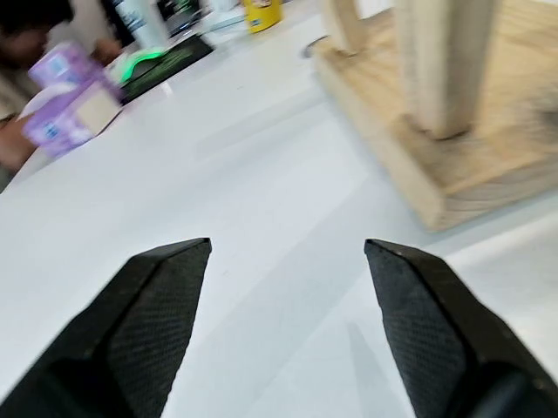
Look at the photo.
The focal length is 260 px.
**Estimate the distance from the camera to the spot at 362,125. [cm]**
18.9 cm.

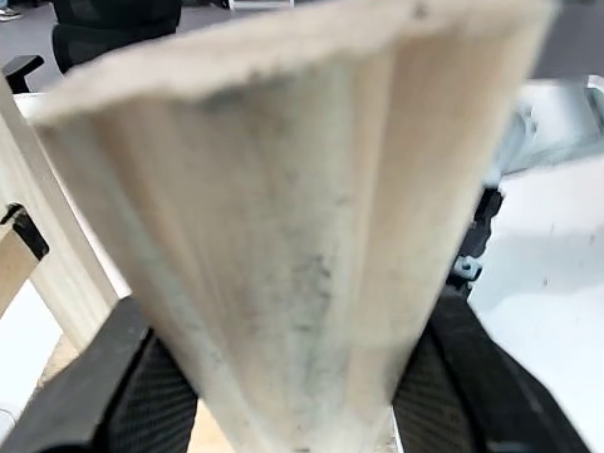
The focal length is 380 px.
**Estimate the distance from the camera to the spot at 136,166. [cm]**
4.5 cm.

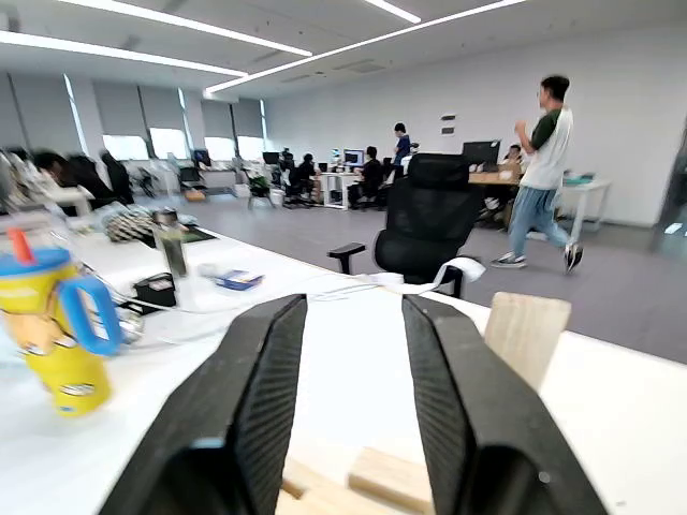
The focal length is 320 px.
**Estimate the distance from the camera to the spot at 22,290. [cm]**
30.0 cm.

